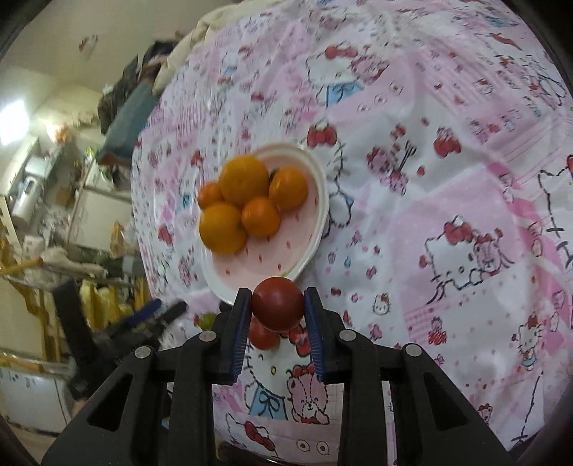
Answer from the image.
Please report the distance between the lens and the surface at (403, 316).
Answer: 5.3 inches.
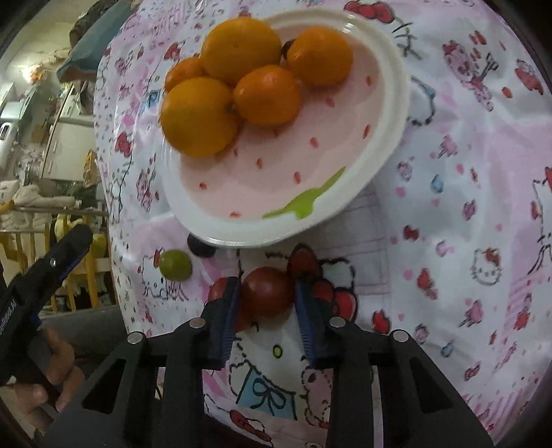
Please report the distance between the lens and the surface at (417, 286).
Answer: 3.2 inches.
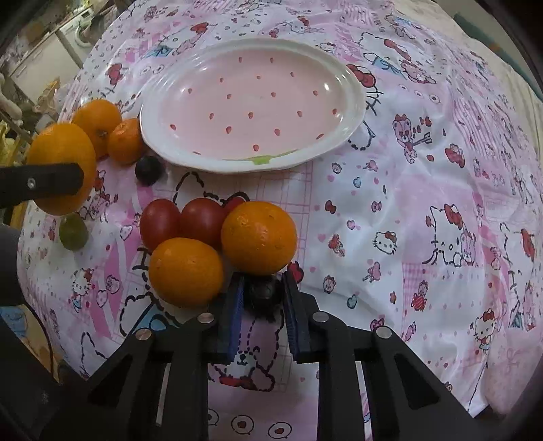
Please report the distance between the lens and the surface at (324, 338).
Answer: 2.7 inches.
